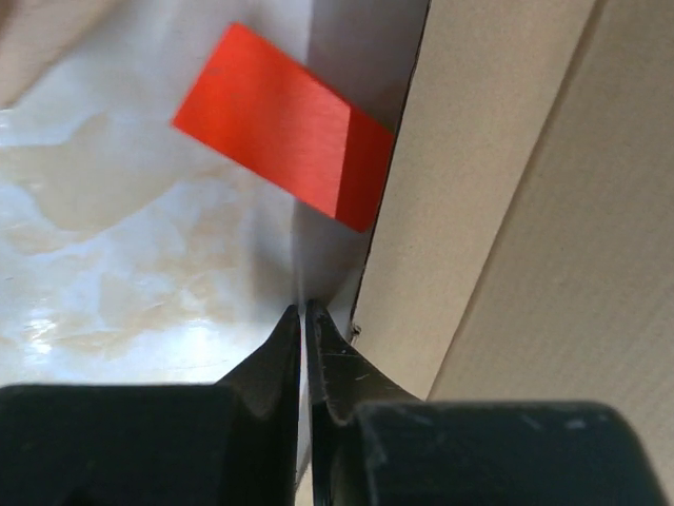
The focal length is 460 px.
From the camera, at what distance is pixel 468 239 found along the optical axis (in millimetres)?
140

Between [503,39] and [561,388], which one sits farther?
[561,388]

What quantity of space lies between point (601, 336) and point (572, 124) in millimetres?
79

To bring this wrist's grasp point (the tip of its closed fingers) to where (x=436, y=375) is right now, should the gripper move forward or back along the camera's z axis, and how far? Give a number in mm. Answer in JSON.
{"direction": "forward", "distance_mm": 23}

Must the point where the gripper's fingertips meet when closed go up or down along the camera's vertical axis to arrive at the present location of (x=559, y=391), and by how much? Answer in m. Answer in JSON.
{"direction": "down", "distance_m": 0.033}

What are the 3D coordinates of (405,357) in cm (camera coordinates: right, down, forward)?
(2.4, 3.8, 16.5)

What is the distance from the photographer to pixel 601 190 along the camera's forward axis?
134mm

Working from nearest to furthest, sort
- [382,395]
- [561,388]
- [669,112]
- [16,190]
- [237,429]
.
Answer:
[237,429], [382,395], [16,190], [669,112], [561,388]

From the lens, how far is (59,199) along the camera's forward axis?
0.352ft

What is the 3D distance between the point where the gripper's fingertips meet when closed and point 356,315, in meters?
0.017

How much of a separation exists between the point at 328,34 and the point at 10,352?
12.8cm

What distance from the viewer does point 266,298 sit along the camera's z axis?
0.144m

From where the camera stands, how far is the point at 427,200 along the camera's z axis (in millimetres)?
130

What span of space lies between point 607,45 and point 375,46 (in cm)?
5.7

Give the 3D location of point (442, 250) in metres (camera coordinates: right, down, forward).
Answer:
(0.032, -0.001, 0.141)

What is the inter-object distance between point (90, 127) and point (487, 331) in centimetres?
13.6

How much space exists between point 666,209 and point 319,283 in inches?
4.07

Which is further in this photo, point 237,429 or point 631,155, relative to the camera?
point 631,155

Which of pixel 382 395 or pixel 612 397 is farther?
pixel 612 397

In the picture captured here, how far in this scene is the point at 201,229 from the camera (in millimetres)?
123

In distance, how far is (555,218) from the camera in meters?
0.139

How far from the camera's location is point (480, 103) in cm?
11.7

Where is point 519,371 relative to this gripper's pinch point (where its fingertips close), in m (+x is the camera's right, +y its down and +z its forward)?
(0.077, 0.024, 0.021)

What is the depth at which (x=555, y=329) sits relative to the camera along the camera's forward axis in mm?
160

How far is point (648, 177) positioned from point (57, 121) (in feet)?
0.504

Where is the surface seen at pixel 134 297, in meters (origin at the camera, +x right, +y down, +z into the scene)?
(-0.060, 0.013, 0.130)

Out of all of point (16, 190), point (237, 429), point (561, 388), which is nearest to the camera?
point (237, 429)
